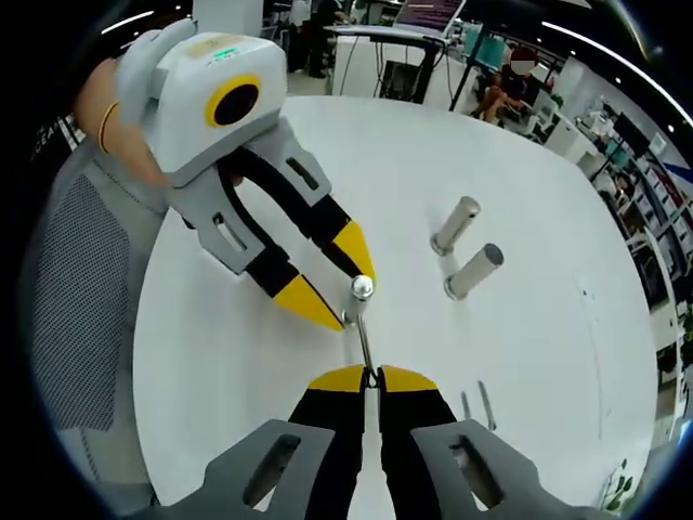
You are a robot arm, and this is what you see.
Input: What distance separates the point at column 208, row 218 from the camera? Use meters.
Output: 0.10 meters or so.
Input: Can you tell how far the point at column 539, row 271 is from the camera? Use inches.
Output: It's about 9 inches away.
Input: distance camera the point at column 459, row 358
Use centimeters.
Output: That's 17 centimeters.
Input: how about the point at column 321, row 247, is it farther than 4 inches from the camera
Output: Yes
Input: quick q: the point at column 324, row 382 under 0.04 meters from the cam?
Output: No
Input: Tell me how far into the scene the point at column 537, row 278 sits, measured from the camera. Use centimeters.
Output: It's about 23 centimeters away.
